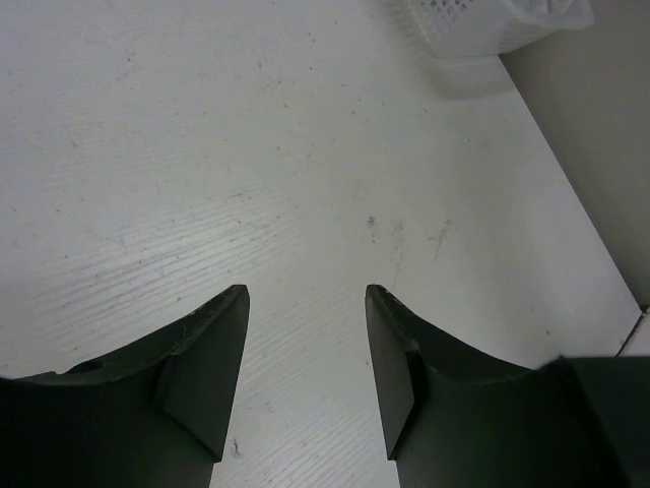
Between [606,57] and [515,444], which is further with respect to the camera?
[606,57]

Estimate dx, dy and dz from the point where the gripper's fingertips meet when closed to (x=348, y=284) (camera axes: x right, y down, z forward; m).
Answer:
(0.029, 0.010, 0.155)

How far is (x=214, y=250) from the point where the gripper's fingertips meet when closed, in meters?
0.126

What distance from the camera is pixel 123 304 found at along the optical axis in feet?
0.726

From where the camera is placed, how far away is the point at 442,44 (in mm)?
455

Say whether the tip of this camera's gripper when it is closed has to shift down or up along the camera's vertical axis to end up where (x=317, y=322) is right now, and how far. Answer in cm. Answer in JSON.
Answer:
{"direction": "down", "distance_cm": 3.5}

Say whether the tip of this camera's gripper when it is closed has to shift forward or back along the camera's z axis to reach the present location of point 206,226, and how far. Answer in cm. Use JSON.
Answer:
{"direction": "forward", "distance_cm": 11.1}

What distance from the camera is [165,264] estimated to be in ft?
0.785

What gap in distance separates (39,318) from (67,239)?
44 millimetres

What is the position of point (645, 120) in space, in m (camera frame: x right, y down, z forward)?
(0.423, -0.166, 0.506)

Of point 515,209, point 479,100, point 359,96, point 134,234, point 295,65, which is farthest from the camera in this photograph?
point 479,100

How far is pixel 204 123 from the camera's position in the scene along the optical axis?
28.3 cm

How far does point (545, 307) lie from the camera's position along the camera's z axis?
1.410 ft

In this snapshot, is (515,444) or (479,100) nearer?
(515,444)

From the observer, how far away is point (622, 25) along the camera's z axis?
0.495m

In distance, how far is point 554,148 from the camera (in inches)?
22.57

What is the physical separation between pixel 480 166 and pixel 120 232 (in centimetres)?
38.0

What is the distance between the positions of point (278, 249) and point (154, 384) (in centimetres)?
21.4

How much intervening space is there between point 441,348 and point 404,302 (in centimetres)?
24.9

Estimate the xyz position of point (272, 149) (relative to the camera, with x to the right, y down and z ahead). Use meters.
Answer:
(-0.035, -0.077, 0.306)

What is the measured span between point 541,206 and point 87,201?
1.608 feet

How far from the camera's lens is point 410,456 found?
0.082m

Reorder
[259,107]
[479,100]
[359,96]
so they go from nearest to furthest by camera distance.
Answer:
[259,107]
[359,96]
[479,100]

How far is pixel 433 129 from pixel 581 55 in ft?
0.960

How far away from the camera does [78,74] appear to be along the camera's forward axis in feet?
0.810

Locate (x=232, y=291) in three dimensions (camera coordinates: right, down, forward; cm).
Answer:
(-2.9, 1.4, 13.5)
